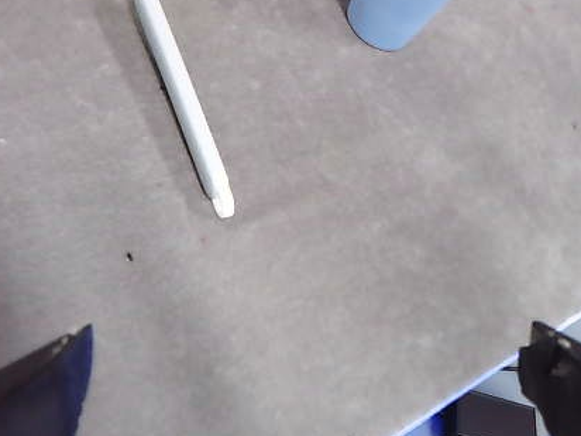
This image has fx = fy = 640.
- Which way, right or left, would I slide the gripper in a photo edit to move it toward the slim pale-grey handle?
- Left.
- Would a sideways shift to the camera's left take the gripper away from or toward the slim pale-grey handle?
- Toward.
